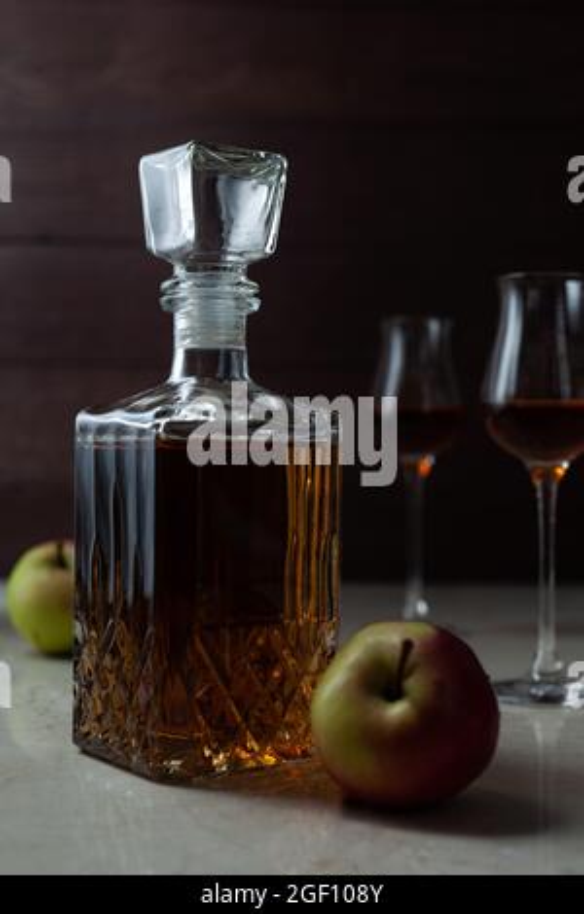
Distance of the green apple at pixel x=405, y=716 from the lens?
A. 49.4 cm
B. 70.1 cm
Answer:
B
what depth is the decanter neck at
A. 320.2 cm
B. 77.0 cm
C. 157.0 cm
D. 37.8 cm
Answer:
B
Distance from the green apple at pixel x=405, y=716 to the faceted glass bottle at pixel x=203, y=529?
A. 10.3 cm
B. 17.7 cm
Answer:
A
